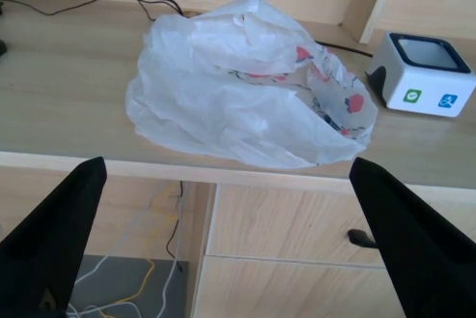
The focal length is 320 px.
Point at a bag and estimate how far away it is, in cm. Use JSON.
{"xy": [244, 96], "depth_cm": 23.7}
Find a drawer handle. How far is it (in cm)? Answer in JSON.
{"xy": [358, 237], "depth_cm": 37.7}
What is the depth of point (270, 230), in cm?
38.4
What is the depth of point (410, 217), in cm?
9.4
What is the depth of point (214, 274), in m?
0.46
